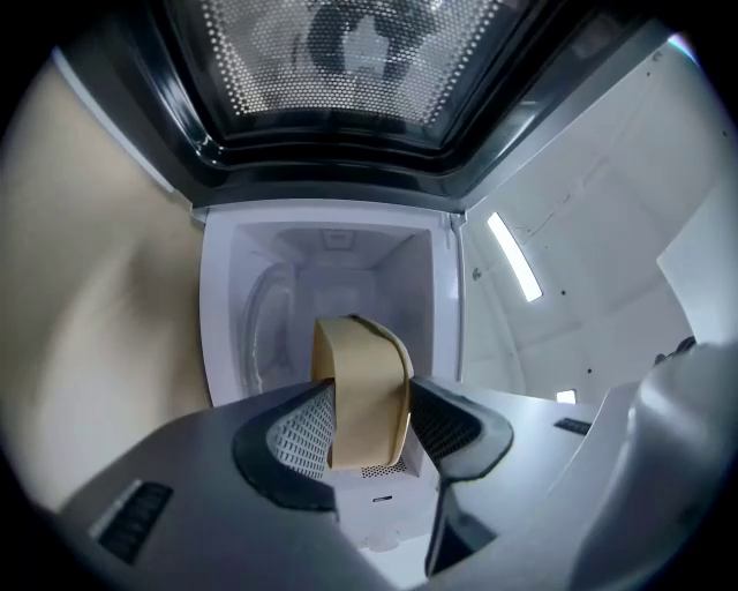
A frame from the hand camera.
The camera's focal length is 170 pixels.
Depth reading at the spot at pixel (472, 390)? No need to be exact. 64mm
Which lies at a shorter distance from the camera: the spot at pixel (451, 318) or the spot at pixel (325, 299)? the spot at pixel (451, 318)
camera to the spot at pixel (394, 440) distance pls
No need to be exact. 96mm
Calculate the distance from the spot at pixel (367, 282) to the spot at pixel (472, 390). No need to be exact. 353mm
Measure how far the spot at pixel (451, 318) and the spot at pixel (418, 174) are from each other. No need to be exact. 122mm
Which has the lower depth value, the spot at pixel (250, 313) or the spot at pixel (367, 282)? the spot at pixel (250, 313)
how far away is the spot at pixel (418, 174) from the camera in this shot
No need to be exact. 100mm
